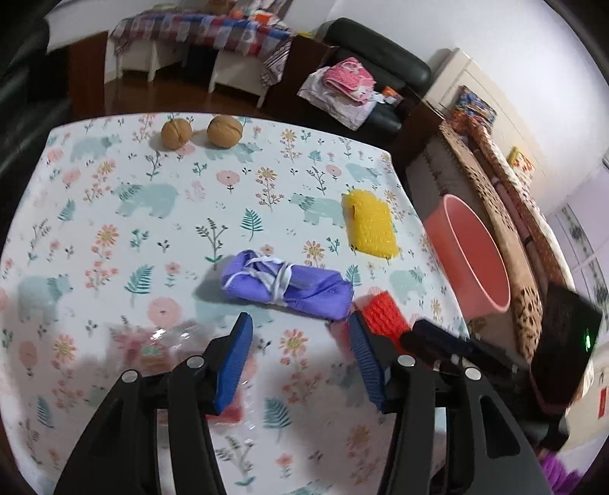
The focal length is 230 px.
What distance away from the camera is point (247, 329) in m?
0.114

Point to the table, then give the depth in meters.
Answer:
[160,198], 0.170 meters

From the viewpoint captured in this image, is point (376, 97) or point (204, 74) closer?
point (376, 97)

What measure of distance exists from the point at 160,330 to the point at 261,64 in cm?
140.4

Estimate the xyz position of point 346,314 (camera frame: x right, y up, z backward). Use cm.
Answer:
(3.6, -4.5, -18.4)

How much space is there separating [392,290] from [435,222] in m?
0.161

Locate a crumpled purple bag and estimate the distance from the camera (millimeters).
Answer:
(289,284), 159 millimeters

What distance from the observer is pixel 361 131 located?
1.132 metres

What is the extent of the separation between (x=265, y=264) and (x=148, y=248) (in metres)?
0.091

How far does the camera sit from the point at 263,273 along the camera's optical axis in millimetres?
156

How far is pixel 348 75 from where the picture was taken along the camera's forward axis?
952 mm

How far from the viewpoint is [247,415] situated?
12.3cm

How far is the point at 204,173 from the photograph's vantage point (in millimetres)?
202

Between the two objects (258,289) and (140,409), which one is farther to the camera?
(258,289)

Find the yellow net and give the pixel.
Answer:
[371, 229]

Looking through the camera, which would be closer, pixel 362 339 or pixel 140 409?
pixel 140 409

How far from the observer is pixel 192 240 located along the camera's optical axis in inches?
6.62

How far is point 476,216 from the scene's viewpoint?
0.375 meters

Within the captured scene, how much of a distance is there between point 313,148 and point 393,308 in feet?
0.738

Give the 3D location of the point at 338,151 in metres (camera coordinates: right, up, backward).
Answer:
(0.052, 0.154, -0.310)
